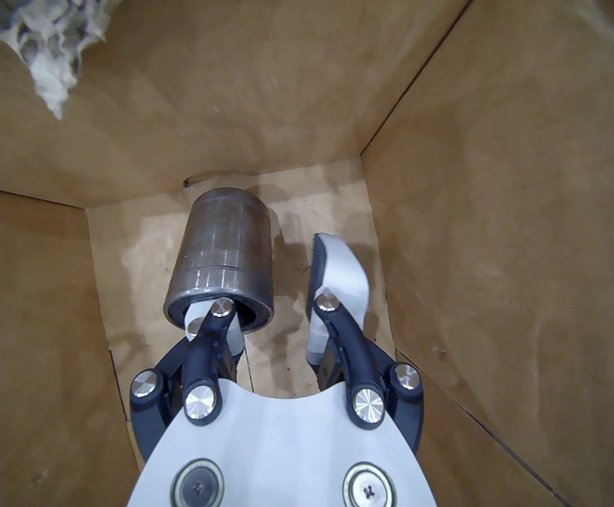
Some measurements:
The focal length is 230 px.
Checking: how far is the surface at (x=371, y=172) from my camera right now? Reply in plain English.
Relative to the camera, the surface at (x=371, y=172) sits at a depth of 16.5 cm.

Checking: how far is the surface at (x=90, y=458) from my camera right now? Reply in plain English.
Relative to the camera, the surface at (x=90, y=458) sits at a depth of 13.9 cm.

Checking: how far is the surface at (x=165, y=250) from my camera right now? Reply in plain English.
Relative to the camera, the surface at (x=165, y=250) sits at a depth of 17.5 cm.

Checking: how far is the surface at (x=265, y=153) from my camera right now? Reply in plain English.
Relative to the camera, the surface at (x=265, y=153) sits at a depth of 14.9 cm.

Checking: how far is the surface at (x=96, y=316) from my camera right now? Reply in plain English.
Relative to the camera, the surface at (x=96, y=316) sits at a depth of 17.0 cm.

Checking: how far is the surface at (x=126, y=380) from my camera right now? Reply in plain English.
Relative to the camera, the surface at (x=126, y=380) sits at a depth of 17.5 cm.

